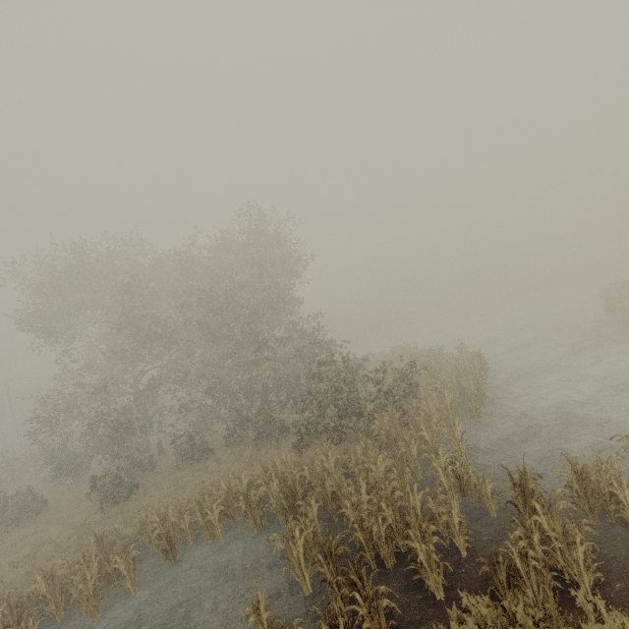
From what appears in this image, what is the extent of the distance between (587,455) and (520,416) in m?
3.87

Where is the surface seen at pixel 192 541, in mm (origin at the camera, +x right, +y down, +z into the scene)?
(-4742, 8779, 12188)

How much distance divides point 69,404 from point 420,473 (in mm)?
23633

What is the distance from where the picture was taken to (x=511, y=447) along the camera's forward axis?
11898 mm

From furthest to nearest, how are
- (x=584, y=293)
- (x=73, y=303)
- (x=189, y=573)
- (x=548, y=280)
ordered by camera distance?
1. (x=548, y=280)
2. (x=584, y=293)
3. (x=73, y=303)
4. (x=189, y=573)

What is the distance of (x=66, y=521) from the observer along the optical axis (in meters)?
18.2

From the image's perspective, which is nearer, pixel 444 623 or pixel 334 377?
pixel 444 623

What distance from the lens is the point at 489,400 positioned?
16.6m

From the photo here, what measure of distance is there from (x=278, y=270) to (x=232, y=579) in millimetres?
18417

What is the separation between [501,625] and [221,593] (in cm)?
749

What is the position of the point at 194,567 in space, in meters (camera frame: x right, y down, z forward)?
(-4.16, 8.74, 10.86)

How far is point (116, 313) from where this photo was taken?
69.6 feet

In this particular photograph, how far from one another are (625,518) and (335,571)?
6765mm

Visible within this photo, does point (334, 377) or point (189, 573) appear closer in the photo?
point (189, 573)

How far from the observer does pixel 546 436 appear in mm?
11875

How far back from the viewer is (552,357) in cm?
2011

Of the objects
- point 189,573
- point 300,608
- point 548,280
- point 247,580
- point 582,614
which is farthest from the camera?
point 548,280

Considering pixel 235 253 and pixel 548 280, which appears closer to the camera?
pixel 235 253

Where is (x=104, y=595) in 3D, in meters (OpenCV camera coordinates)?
(-7.28, 9.73, 10.91)

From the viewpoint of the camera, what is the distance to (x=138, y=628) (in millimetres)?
9016

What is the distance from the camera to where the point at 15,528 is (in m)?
18.9
